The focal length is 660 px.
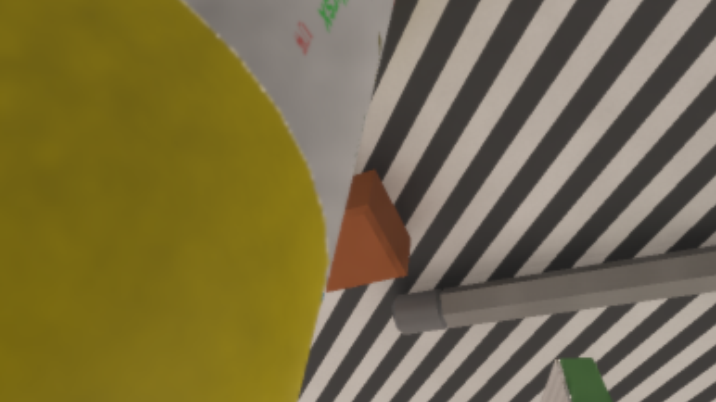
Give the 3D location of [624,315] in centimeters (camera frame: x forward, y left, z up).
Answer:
(15.9, -6.4, -2.8)

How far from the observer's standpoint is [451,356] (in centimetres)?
17.8

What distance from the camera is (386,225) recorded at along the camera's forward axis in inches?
5.45

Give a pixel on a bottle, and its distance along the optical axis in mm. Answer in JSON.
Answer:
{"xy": [45, 210], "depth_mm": 25}

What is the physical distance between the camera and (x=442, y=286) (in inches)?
6.36

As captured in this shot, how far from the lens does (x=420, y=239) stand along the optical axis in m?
0.153

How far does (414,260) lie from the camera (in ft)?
0.516

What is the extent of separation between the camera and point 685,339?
162 millimetres

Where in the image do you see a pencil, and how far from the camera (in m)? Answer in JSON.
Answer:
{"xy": [677, 273], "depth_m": 0.138}

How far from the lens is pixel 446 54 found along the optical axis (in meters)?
0.123

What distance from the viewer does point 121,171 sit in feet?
0.090

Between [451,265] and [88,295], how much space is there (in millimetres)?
135

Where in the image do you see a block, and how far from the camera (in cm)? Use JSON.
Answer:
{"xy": [370, 238], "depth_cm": 13.5}

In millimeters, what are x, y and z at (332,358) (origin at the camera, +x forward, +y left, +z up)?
(186, 7, -45)
